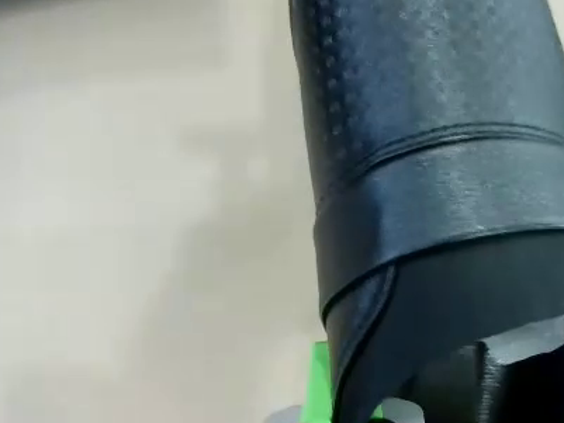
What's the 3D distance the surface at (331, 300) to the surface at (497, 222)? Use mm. 39 millimeters.
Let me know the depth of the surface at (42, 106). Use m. 0.359 meters.
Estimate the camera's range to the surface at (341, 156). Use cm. 11.4 centimeters.
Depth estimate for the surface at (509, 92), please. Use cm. 10.1 centimeters.
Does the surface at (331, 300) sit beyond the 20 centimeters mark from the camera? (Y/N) N.
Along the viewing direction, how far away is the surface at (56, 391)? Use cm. 37.7 centimeters.
